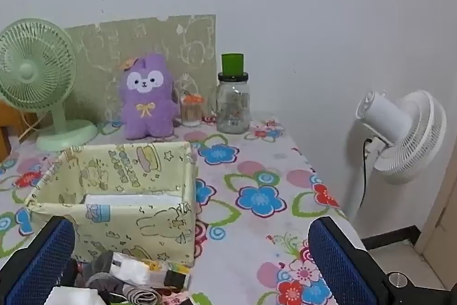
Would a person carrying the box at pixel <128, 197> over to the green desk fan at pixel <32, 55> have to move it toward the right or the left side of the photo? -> Left.
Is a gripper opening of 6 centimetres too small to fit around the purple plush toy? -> Yes.
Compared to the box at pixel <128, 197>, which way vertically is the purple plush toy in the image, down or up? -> Up.
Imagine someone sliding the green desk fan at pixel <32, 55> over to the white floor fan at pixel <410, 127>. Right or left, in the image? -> Right.
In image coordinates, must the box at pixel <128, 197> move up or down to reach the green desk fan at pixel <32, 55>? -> Up.
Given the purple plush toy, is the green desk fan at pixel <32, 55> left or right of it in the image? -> Left.
